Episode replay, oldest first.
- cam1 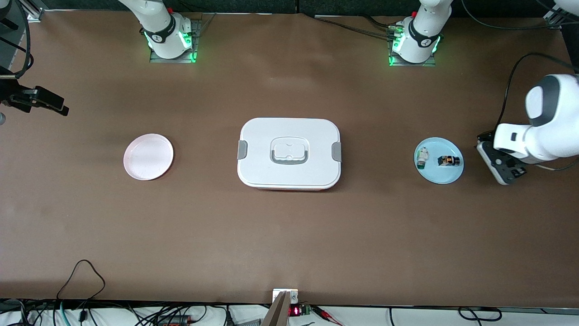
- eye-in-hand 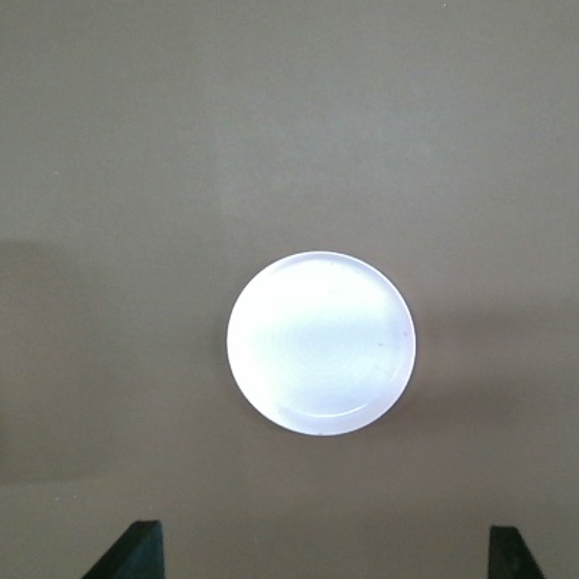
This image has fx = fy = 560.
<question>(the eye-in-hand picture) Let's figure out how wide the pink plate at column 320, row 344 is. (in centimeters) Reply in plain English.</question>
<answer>Around 18.7 centimeters across.</answer>
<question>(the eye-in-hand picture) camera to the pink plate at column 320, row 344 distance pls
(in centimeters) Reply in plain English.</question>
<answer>It's roughly 56.0 centimeters from the lens.</answer>
